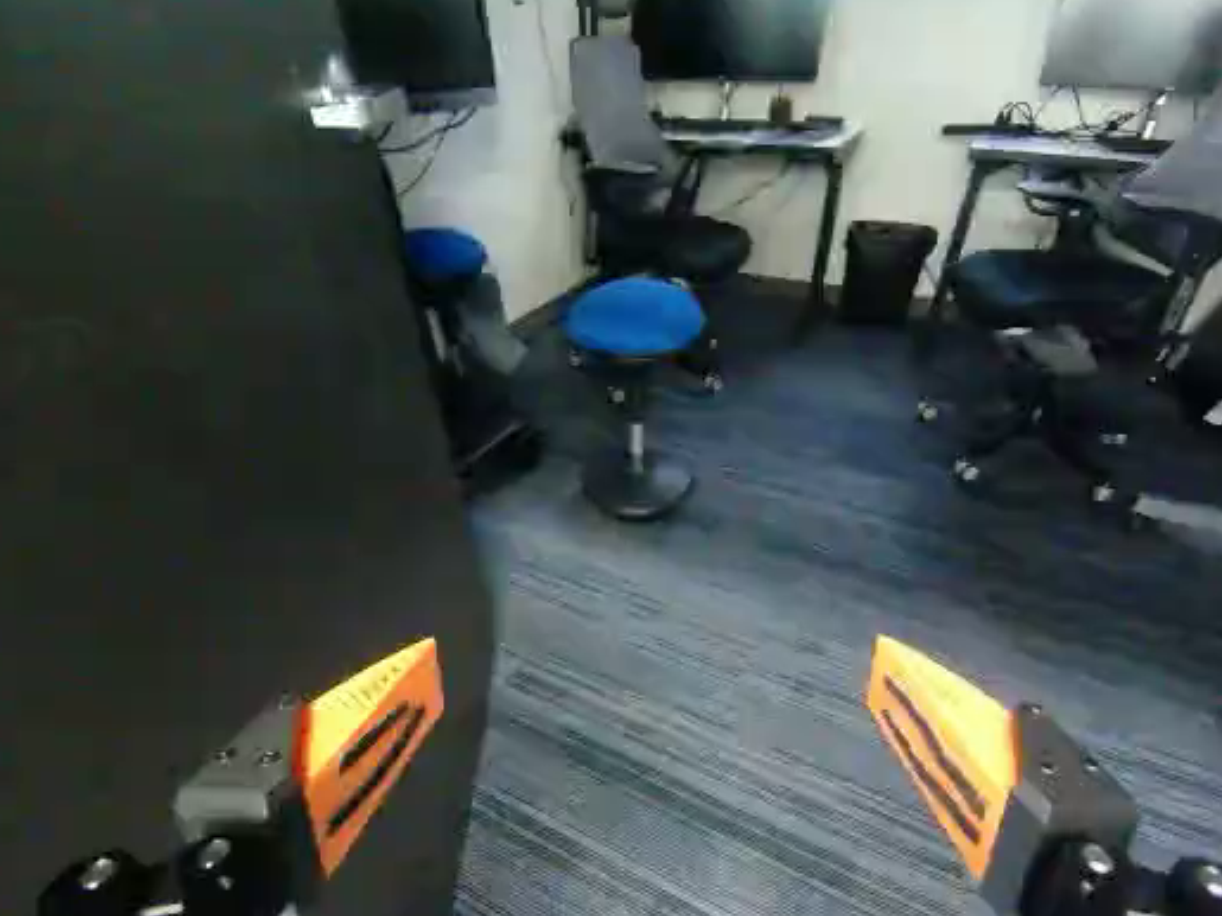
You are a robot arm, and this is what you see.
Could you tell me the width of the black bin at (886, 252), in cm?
Just about 30.8 cm.
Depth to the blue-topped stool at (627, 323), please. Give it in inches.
The depth is 51.4 in.
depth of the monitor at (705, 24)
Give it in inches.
About 91.5 in.
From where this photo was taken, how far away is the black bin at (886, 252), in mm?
Close to 2445 mm.
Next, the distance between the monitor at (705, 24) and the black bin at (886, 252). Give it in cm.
roughly 120.0 cm
